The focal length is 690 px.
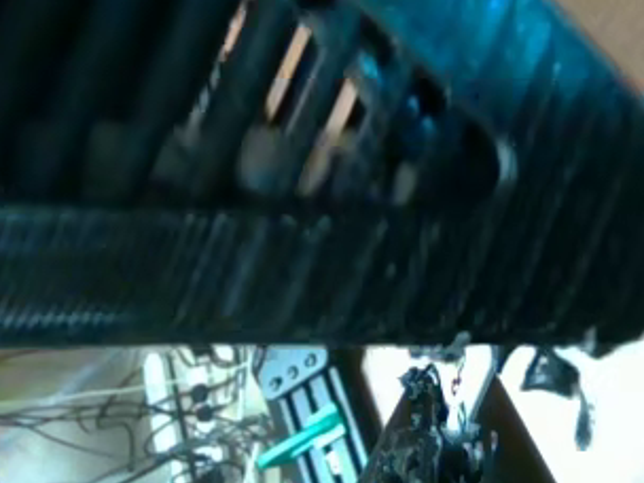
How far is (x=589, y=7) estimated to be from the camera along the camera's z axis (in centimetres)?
41.5

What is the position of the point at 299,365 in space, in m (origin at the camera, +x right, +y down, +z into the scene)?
(-0.013, 0.088, 0.513)

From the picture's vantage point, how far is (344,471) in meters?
0.48

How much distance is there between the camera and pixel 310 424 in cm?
50.1

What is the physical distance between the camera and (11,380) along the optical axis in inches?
78.49

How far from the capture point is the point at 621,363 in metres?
0.38

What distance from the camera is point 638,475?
1.216ft

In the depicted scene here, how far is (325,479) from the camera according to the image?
496 millimetres

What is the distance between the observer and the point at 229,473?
178.8 centimetres

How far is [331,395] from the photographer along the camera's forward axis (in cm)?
49.8

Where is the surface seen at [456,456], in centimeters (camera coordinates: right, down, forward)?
(1.4, 2.2, 7.1)

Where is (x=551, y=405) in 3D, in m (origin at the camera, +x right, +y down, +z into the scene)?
(0.140, 0.100, 0.408)
